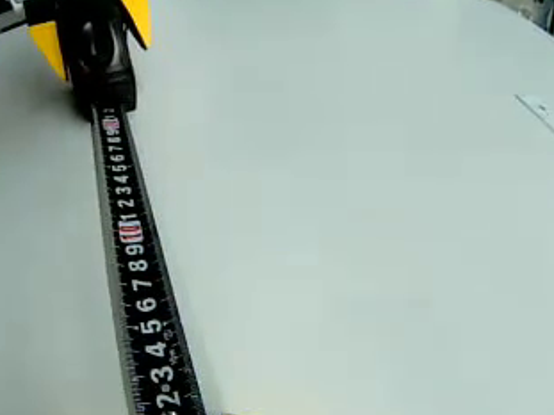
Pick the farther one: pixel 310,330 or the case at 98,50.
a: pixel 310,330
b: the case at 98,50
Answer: b
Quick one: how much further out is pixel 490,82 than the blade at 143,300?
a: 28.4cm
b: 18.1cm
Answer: b
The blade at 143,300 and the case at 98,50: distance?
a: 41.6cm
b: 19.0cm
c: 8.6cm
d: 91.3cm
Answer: b
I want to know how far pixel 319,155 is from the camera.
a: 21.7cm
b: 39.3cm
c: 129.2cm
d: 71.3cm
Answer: a
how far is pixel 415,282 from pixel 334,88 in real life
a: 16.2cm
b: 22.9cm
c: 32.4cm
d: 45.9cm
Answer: a
